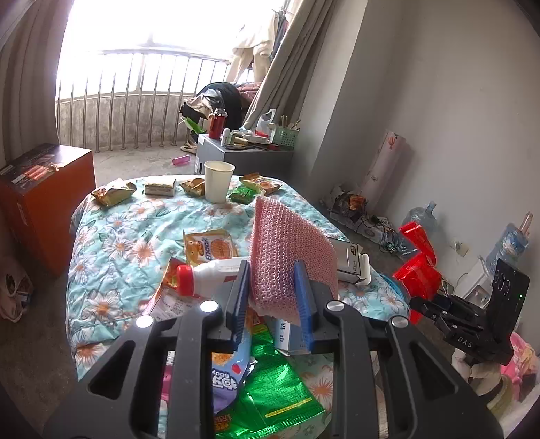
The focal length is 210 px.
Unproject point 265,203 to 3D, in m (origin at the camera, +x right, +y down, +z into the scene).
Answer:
(-0.003, -0.011, 0.147)

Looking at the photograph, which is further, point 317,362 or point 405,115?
point 405,115

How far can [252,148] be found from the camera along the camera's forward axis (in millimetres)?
1251

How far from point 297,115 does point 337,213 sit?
2.643 ft

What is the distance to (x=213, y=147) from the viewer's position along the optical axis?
1165 millimetres

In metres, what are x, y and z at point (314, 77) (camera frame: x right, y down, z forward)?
(0.328, -1.044, 1.312)

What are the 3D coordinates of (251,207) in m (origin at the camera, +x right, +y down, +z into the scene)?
(-0.044, -0.027, 0.507)

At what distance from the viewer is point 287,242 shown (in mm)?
135

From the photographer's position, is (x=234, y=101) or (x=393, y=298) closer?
(x=393, y=298)

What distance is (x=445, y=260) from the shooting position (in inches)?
52.54

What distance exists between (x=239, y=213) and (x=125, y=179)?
1.401m

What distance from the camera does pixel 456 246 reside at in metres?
1.245

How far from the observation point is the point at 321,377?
0.753 ft

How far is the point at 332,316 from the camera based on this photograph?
0.072 meters

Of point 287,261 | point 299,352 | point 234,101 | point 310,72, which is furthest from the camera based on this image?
point 234,101

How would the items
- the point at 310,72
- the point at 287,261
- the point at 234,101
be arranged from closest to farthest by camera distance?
the point at 287,261 → the point at 310,72 → the point at 234,101

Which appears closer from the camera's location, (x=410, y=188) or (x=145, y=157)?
(x=410, y=188)

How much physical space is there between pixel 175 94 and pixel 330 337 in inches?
95.47

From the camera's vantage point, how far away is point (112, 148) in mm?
1699

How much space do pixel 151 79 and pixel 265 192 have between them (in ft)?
6.541

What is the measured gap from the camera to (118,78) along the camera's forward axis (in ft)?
4.312

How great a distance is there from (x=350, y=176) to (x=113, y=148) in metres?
2.431

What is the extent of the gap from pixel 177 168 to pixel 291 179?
3.214 feet
